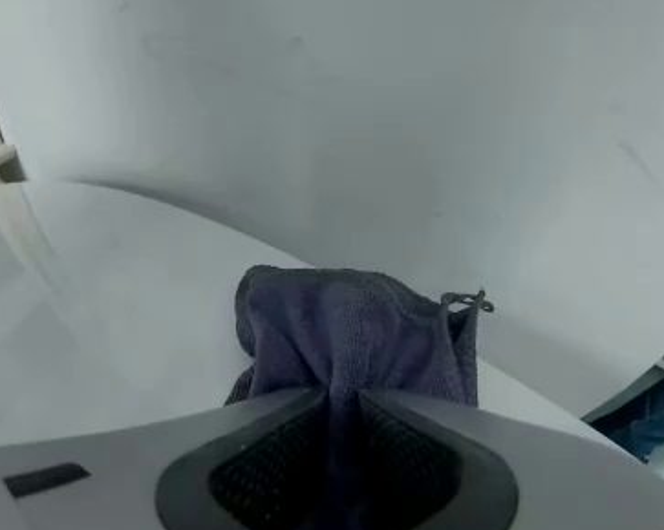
Q1. From where the camera stands, is the spot at pixel column 289, row 185 or the cloth at pixel column 353, row 326 closer? Use a full sentence.
A1. Of the spot at pixel column 289, row 185 and the cloth at pixel column 353, row 326, the one in front from the camera's view is the cloth at pixel column 353, row 326.

Q2. I'd like the distance from the camera to the spot at pixel column 182, row 86. (in inches) Use a full sentence.
A2. The spot at pixel column 182, row 86 is at a depth of 7 inches.

Q3. quick q: the spot at pixel column 218, row 269 under 20 inches from the cam? Reply YES or NO.
A3. YES

Q4. The spot at pixel column 359, row 238 — depth (inches)? Use a full sentence.
A4. The distance from the camera to the spot at pixel column 359, row 238 is 8 inches.

Q5. At what distance from the camera does the spot at pixel column 141, row 145 appear (inches)? Use a full sentence.
A5. The spot at pixel column 141, row 145 appears at a camera distance of 9 inches.

Q6. Need depth of the spot at pixel column 513, row 152 from the camera. (in inches) Use a full sentence.
A6. The camera is separated from the spot at pixel column 513, row 152 by 5 inches.

